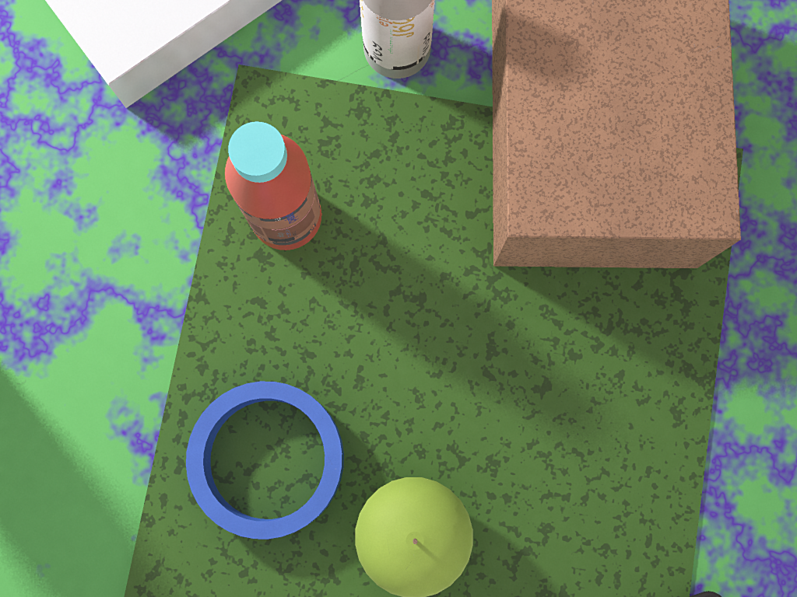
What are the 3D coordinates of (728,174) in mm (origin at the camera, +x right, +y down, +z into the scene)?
(195, -73, 575)

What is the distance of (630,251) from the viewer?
0.60 meters

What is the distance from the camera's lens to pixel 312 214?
0.61 m

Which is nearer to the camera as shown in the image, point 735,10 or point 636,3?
point 636,3

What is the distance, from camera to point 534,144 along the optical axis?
1.895 feet

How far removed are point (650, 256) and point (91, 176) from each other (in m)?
0.38

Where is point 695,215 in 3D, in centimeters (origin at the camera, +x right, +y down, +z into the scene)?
(17.4, -4.9, 57.1)

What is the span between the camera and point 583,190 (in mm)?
573

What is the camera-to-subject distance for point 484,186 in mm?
662

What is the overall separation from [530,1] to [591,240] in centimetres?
15.2

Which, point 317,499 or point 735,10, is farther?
point 735,10

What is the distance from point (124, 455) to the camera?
63.3cm

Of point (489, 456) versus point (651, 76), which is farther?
point (489, 456)

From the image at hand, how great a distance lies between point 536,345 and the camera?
64.4cm

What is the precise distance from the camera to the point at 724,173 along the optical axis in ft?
1.89

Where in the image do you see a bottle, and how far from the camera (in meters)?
[272,186], 0.539 meters

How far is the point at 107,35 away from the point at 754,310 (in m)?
0.47

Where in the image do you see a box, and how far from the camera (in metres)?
(612, 133), 0.579 metres

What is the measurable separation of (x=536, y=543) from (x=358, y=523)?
12.1 cm
